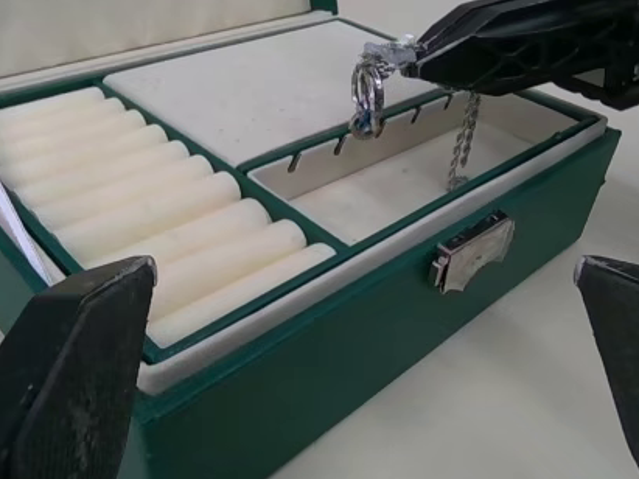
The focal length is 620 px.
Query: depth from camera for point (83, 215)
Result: approx. 19.2 centimeters
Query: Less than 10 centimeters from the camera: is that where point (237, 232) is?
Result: no
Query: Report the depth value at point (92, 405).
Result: approx. 7.3 centimeters
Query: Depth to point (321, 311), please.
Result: approx. 15.7 centimeters
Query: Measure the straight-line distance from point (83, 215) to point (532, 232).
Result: approx. 16.2 centimeters
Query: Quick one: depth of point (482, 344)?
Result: approx. 22.9 centimeters
